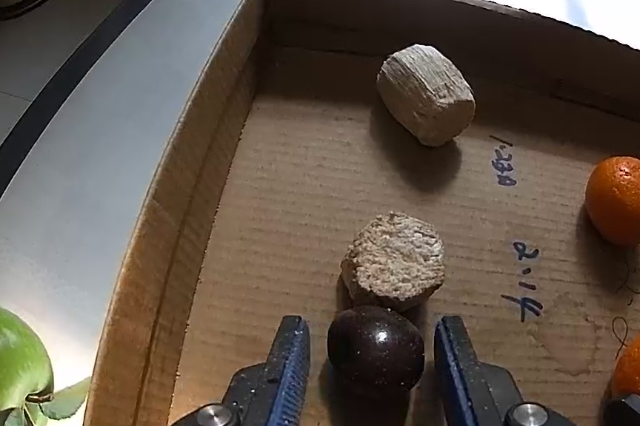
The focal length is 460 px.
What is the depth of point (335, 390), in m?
0.12
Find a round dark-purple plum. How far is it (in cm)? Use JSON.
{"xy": [376, 353], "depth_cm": 10.9}
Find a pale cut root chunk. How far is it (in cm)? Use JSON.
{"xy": [395, 262], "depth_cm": 12.5}
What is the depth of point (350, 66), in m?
0.18
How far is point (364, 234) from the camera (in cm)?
13.0
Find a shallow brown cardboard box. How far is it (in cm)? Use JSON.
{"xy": [197, 185], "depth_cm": 12.9}
